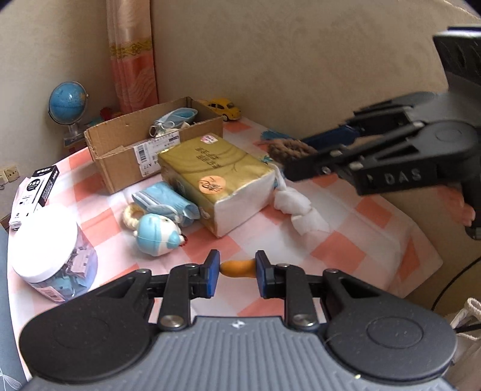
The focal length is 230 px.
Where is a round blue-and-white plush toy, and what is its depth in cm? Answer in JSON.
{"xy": [157, 235], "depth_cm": 21.5}
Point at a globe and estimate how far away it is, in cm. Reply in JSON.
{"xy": [67, 102], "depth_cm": 70.2}
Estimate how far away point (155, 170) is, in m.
0.34
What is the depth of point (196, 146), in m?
0.29
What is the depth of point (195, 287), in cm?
10.0
